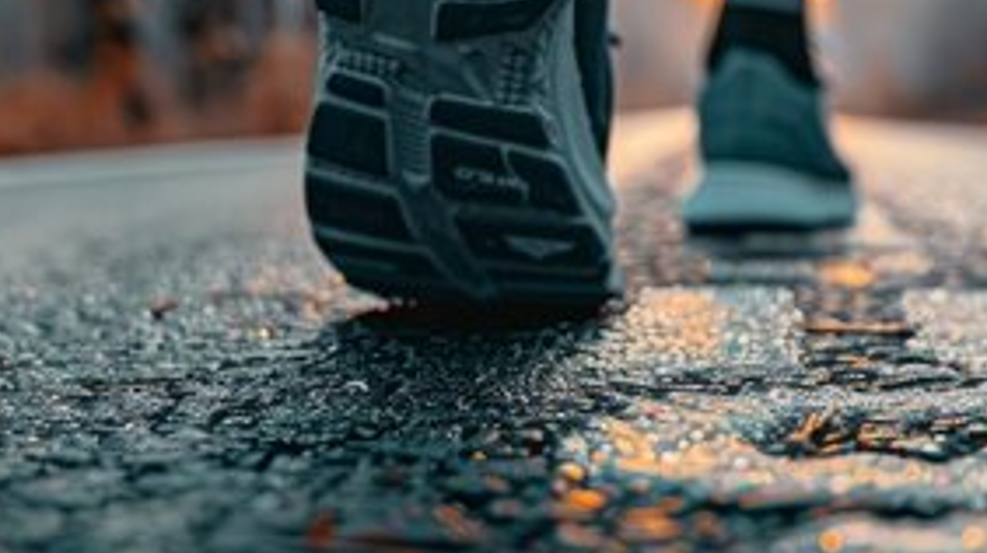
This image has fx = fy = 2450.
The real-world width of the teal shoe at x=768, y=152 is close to 9.3 cm.
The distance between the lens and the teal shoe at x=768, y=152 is 143.6 cm.
